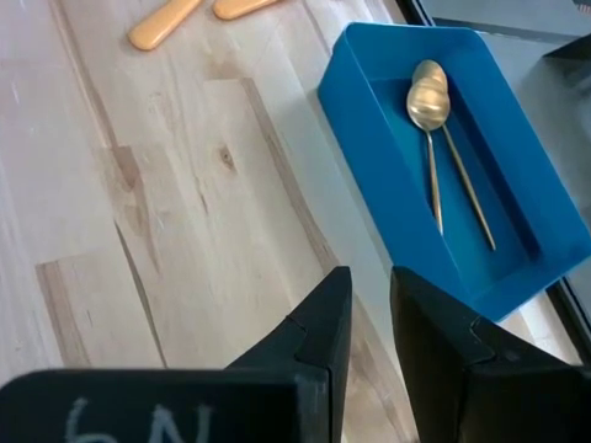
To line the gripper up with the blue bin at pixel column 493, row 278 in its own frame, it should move 136 millimeters to the right and 134 millimeters down.
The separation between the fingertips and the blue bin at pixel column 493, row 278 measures 310 millimeters.
